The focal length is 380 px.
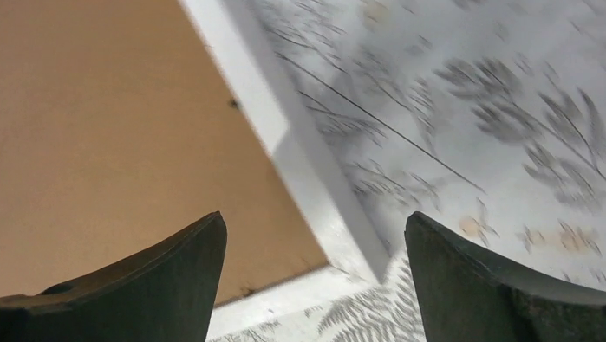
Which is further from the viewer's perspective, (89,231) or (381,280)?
(89,231)

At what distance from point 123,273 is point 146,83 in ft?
0.468

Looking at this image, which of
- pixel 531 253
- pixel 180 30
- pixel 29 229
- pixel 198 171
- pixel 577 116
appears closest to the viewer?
pixel 577 116

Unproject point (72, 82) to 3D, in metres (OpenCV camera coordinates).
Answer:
(-0.136, -0.052, 0.226)

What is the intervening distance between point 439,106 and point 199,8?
11.8cm

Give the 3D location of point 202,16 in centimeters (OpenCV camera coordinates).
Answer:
(-4.6, -7.1, 17.4)

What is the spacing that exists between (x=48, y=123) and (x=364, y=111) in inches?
8.01

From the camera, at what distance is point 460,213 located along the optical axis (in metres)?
0.173

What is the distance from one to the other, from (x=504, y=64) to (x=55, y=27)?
0.238 m

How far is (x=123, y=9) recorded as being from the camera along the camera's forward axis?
19.6 cm

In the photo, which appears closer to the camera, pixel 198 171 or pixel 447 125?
pixel 447 125

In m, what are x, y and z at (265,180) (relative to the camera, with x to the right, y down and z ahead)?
(-0.019, 0.005, 0.192)

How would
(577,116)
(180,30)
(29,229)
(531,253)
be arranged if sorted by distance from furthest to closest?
1. (29,229)
2. (180,30)
3. (531,253)
4. (577,116)

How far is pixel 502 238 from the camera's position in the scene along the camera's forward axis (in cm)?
16.8

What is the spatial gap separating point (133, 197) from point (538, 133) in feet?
0.720

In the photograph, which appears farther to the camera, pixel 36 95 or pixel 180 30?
pixel 36 95

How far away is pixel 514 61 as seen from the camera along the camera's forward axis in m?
0.148

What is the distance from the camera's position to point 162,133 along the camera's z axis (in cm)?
21.0

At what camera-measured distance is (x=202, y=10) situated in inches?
6.83

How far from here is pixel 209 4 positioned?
17.1 cm

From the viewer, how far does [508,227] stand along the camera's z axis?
16.6 centimetres

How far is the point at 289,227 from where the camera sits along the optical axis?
0.634ft

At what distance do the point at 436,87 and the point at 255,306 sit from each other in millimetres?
151
